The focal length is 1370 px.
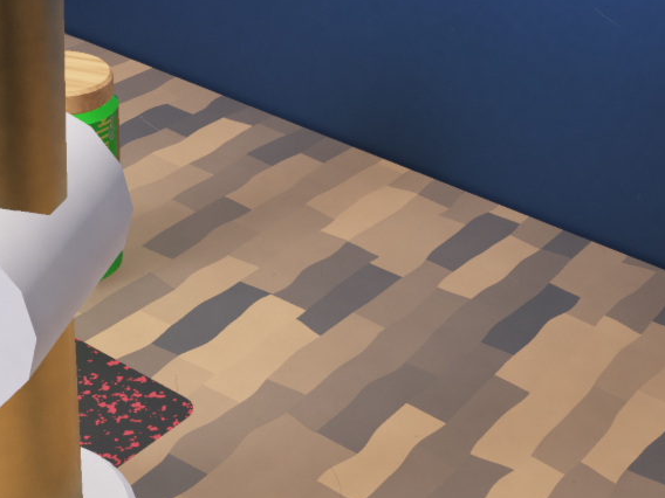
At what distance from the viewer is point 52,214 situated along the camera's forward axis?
1.720 feet

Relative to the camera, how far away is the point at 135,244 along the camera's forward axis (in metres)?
0.89

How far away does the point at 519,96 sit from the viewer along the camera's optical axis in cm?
92.1

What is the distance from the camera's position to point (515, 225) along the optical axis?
942 mm

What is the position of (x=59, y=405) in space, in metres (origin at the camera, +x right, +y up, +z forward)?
(-0.113, -0.065, 0.574)

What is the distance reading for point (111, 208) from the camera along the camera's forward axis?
56.4 centimetres

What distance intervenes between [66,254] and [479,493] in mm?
283

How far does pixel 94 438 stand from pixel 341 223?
26.7 centimetres

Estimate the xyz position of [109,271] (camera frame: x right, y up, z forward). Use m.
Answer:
(-0.137, -0.014, 0.847)

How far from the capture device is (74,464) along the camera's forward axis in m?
0.60

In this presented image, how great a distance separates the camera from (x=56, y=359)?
0.56 m

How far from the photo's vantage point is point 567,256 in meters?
0.91

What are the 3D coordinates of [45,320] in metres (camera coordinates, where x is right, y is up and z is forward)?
(-0.105, -0.026, 0.509)

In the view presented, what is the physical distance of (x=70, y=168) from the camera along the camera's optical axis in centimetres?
54.5

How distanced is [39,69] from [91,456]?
0.788 feet
